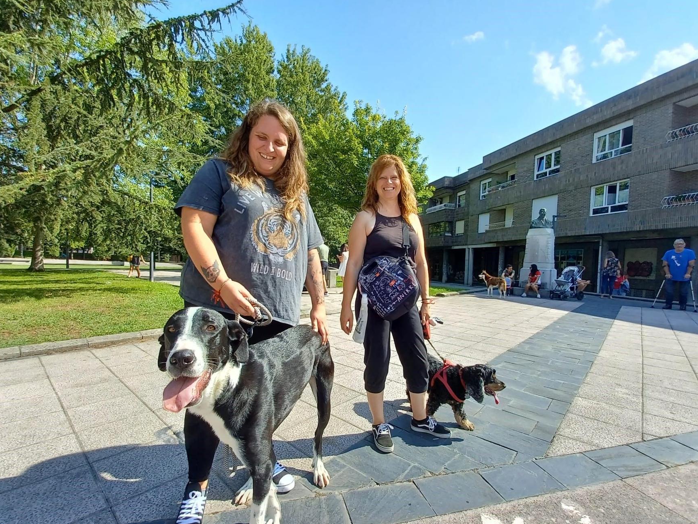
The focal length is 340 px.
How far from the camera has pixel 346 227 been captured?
2582 cm

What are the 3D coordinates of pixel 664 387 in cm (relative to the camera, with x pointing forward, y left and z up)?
(397, -362, -145)

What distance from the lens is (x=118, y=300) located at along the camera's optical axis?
8.83 metres

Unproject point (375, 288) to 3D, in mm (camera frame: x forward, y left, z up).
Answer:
(2405, -184, -191)

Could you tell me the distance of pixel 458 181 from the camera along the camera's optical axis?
113 feet

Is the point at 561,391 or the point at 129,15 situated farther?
the point at 129,15

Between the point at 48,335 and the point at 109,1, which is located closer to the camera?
the point at 48,335

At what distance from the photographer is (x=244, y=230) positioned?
174cm

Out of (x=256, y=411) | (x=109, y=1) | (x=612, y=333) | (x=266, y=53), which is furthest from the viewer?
(x=266, y=53)

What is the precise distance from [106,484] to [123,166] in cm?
856

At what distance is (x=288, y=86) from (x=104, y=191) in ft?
63.0

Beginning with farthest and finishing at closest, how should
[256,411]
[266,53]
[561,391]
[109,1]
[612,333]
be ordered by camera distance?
[266,53] → [109,1] → [612,333] → [561,391] → [256,411]

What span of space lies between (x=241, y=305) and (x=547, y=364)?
4691mm

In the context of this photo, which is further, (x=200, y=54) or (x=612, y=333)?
(x=200, y=54)

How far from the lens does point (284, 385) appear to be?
5.68 ft

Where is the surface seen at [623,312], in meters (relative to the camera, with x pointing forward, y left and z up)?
(10.11, -7.96, -1.50)

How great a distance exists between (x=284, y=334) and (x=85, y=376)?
3.46 metres

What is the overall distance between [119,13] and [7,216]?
628cm

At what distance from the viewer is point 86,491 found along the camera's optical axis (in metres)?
1.92

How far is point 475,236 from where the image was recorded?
30557 mm

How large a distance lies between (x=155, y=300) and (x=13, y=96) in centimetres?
590

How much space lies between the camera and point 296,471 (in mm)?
2200

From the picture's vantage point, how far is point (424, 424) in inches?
108
